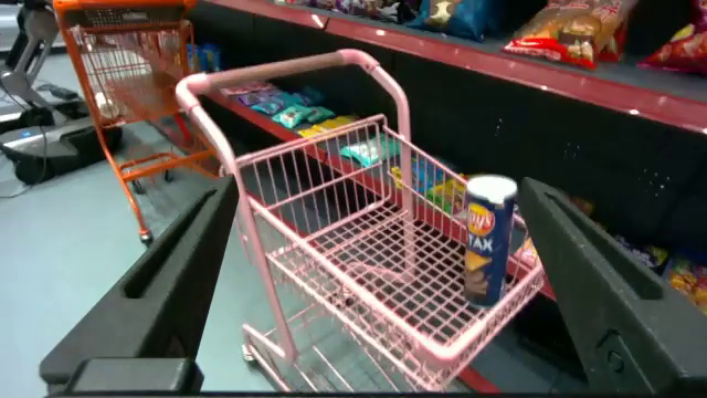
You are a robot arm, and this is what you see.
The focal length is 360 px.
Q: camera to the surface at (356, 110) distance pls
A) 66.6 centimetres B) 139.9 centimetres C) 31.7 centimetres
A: B
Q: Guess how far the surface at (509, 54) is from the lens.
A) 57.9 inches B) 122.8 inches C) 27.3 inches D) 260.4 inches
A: C
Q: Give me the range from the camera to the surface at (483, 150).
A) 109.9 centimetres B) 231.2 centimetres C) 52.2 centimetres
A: A
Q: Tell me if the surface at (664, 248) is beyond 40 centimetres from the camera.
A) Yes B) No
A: A
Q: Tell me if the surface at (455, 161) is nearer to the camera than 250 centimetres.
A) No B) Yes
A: B
